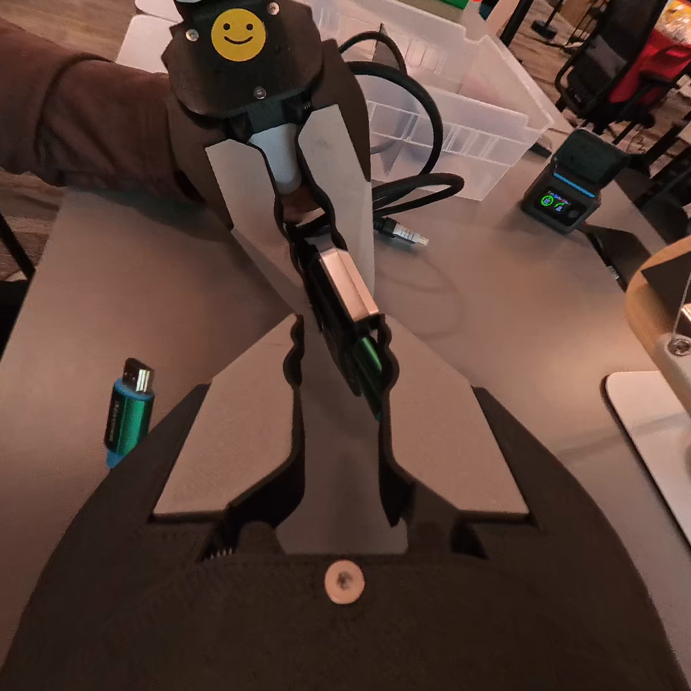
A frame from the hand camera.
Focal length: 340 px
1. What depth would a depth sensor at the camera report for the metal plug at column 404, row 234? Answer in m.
about 0.335 metres
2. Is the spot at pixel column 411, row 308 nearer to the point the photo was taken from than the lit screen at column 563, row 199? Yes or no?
yes
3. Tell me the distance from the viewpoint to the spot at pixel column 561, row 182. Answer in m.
about 0.410 metres
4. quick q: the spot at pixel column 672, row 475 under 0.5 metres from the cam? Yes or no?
yes
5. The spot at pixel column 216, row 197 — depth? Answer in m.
about 0.161 metres
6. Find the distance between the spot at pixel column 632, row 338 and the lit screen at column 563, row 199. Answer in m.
about 0.183 metres
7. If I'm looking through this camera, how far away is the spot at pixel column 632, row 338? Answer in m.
about 0.376 metres
